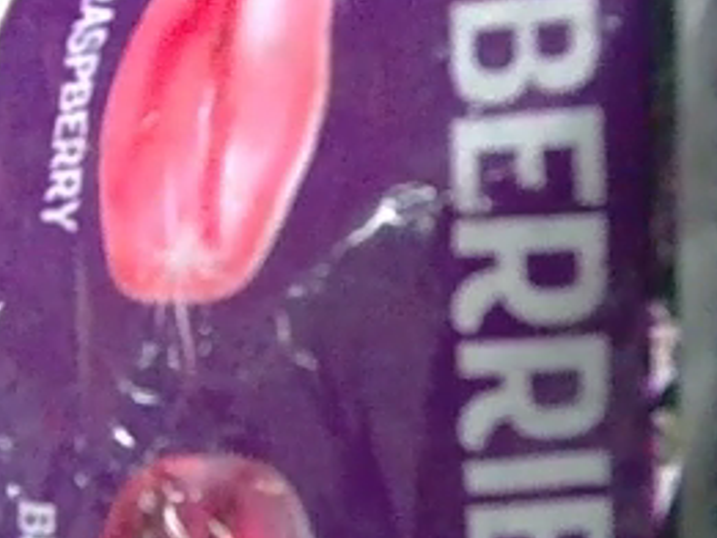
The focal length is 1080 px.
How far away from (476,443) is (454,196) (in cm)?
1.1

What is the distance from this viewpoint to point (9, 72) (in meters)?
0.060

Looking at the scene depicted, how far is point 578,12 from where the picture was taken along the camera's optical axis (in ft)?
0.150

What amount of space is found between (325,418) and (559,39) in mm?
19

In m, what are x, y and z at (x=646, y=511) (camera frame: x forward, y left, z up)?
(0.047, -0.012, -0.010)

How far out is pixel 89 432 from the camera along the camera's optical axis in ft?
0.174

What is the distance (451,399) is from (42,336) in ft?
0.072

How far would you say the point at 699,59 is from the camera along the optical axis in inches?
1.81

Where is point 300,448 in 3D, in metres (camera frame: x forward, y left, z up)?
(0.049, 0.003, -0.008)

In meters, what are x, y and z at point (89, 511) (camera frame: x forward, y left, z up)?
(0.052, 0.013, -0.012)

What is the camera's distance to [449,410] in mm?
47

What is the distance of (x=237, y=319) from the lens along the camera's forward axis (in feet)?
0.165

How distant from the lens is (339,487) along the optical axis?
1.89 inches

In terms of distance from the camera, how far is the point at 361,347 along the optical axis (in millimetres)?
48

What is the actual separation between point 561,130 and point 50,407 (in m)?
0.029

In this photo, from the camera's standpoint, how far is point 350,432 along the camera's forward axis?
4.8cm
